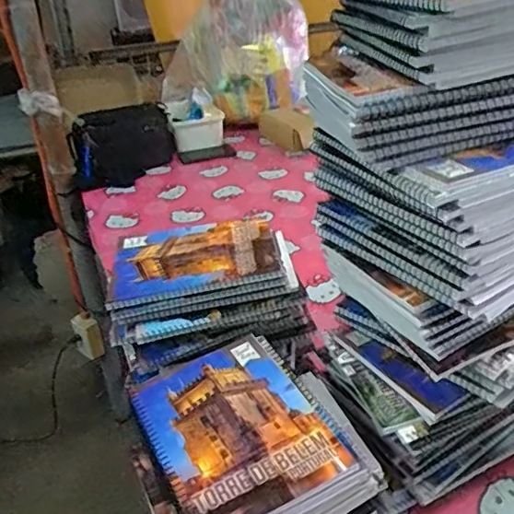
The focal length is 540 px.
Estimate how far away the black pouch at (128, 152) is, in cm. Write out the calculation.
Opposite edges: (72, 155), (173, 138)
True size ≈ 28.2 cm
Size in pixels = √((173 − 72)² + (155 − 138)²) = 102 px
Distance from the camera = focal length × true size / size in pixels = 540 × 28.2 / 102 = 149.3 cm
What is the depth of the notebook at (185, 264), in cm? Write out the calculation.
Opposite edges: (112, 278), (280, 245)
True size ≈ 20.8 cm
Size in pixels = √((280 − 112)² + (278 − 245)²) = 171 px
Distance from the camera = focal length × true size / size in pixels = 540 × 20.8 / 171 = 65.7 cm
